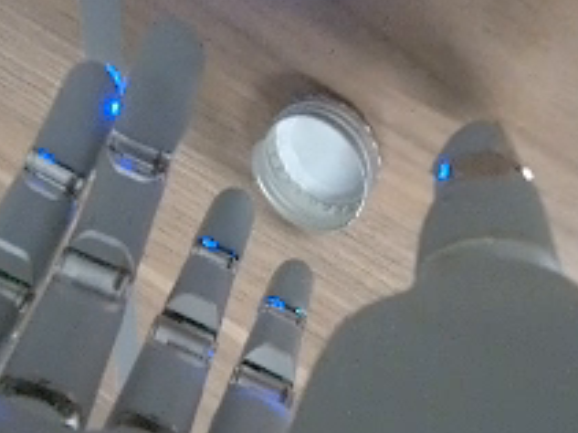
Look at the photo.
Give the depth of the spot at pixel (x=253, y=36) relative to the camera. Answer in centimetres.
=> Approximately 18.4 centimetres
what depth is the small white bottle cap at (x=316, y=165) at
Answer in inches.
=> Approximately 7.5 inches
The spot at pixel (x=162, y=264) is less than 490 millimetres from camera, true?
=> Yep
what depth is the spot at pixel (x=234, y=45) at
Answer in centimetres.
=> Approximately 18.9 centimetres
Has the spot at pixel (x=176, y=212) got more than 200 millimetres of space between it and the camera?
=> Yep
